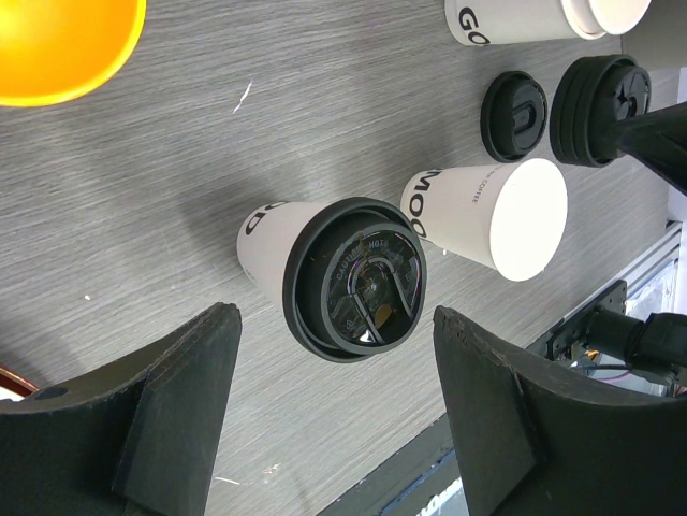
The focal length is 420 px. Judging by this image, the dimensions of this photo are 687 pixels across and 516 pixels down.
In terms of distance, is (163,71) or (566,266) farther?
(566,266)

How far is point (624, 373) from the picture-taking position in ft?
2.255

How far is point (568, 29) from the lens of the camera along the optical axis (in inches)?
11.17

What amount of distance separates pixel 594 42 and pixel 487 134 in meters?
0.215

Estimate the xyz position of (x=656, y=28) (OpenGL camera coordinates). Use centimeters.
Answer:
(36.1, 26.8, -48.4)

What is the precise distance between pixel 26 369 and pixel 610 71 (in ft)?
1.483

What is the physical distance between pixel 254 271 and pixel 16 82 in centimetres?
14.5

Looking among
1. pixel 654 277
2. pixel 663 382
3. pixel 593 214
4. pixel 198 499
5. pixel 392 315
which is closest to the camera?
pixel 198 499

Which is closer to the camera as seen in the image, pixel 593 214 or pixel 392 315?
pixel 392 315

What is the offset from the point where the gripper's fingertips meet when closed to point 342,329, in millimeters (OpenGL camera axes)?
(3, -16, -60)

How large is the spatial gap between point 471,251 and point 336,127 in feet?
0.451

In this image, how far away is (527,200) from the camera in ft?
0.959

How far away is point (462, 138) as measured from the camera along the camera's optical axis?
15.66 inches

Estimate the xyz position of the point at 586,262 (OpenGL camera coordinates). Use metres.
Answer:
(0.341, -0.003, -0.590)

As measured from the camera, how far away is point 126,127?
24.5 cm

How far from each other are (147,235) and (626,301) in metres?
0.734

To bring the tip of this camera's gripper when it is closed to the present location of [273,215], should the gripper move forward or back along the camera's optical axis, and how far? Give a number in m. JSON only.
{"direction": "forward", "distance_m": 0.113}

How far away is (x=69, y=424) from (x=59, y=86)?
0.181m

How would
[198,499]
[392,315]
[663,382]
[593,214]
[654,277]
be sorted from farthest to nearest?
[654,277] → [593,214] → [663,382] → [392,315] → [198,499]

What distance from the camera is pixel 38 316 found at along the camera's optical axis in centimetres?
24.1

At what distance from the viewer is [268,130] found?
0.961ft

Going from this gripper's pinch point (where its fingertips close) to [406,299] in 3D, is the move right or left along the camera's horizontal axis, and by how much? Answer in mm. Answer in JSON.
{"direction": "right", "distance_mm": 37}

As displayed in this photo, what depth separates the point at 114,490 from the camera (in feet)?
0.224

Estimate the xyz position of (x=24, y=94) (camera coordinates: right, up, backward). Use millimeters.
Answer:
(-134, 69, -174)

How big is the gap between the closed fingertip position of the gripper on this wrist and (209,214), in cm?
16.7

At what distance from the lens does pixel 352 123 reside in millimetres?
328

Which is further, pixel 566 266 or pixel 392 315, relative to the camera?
pixel 566 266
